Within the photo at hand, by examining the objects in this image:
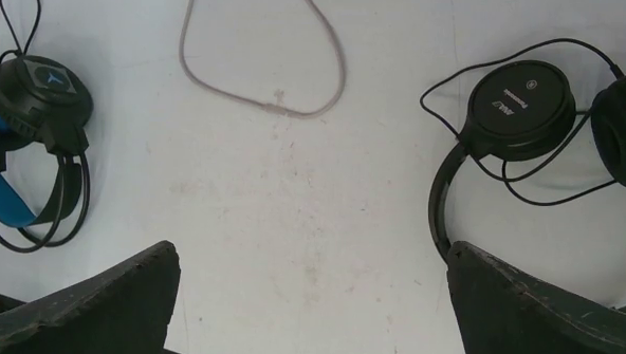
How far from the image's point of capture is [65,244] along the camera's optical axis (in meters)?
0.546

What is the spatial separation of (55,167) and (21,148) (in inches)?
3.03

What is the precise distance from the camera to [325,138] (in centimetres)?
41.8

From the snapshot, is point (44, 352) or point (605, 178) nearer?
point (44, 352)

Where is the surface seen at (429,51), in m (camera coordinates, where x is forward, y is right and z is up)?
(0.388, 0.098, 0.106)

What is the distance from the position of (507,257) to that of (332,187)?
15.4 cm

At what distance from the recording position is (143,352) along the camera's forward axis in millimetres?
116

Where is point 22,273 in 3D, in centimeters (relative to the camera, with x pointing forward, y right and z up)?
(57.2, -37.1, -12.3)

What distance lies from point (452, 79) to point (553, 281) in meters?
0.175

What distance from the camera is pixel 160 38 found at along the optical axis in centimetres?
52.5

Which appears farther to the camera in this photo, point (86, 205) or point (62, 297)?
point (86, 205)

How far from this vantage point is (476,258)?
4.88 inches

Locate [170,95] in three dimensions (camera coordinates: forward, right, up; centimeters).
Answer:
(50.5, -15.7, 8.9)

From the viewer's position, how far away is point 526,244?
13.15 inches

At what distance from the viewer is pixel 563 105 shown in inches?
11.73

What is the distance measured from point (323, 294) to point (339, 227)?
6.0cm

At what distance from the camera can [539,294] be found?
0.312 ft

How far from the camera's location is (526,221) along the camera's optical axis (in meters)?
0.336

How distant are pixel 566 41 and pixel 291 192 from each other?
0.832 ft

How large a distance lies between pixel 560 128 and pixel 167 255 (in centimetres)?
27.1

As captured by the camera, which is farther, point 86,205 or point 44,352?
point 86,205

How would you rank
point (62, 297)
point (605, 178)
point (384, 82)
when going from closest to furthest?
point (62, 297)
point (605, 178)
point (384, 82)

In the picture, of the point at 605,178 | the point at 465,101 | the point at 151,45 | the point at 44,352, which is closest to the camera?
the point at 44,352
